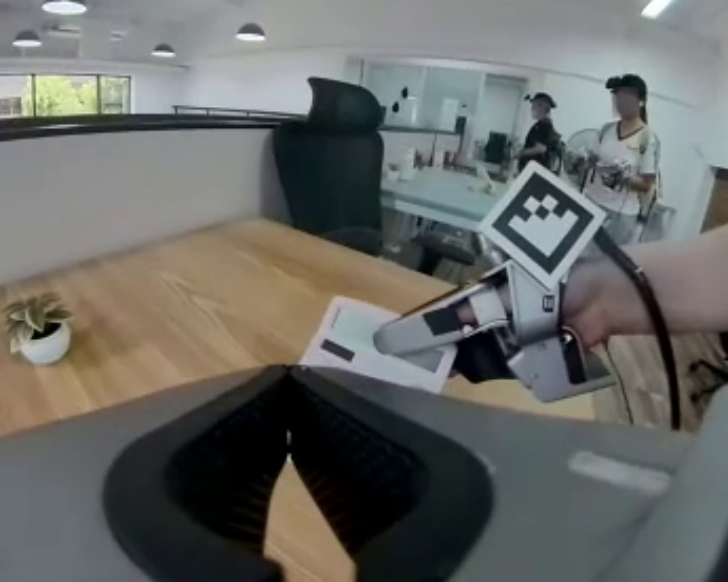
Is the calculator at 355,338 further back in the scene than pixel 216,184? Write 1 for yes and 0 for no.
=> 0
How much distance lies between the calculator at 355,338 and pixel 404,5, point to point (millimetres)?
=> 6030 mm
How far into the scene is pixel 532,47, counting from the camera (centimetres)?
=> 383.6 cm
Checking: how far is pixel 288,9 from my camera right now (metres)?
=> 4.421 m
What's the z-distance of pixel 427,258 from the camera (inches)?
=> 48.2 in
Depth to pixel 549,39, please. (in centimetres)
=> 368.7 cm
